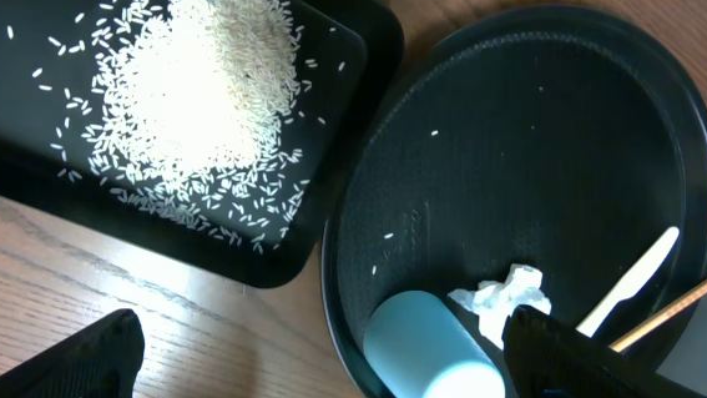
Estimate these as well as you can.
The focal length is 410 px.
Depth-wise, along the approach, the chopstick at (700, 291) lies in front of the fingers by 21 centimeters.
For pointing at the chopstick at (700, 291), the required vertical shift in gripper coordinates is down.
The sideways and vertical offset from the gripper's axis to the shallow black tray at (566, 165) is 20 centimeters right and 6 centimeters down.
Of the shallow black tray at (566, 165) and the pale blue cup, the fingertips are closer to the pale blue cup.
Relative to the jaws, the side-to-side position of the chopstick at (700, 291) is 33 centimeters right.
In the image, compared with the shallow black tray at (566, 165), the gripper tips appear lower.
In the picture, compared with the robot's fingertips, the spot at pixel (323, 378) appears lower.
